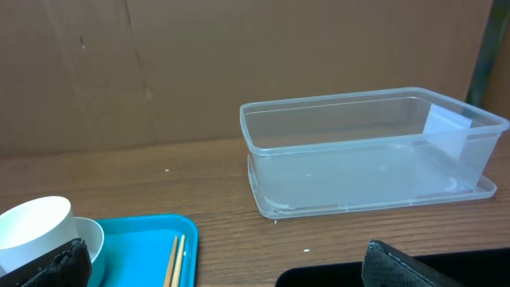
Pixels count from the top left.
(1) how far forward must the claw go to be level with the white cup
[A] 25.6 cm
[B] 16.6 cm
Solution: B
(2) Check: the white cup lies to the left of the end effector?
[A] Yes
[B] No
Solution: A
